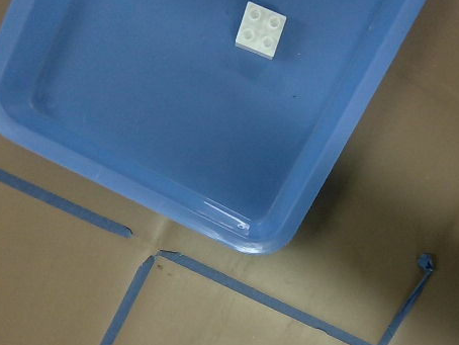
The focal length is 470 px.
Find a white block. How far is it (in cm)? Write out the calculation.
Location: (263, 24)
Edge pixels: (253, 51), (267, 9)
Size in pixels = sqrt((267 - 253)^2 + (51 - 9)^2) = 44 px
Physical size: about 3.4 cm
Distance = focal length * physical size / size in pixels = 470 * 3.4 / 44 = 36.3 cm
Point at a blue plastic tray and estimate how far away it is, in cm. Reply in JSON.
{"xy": [118, 78], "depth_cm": 38.6}
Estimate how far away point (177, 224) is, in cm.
41.9
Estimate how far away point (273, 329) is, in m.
0.45
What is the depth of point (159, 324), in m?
0.44
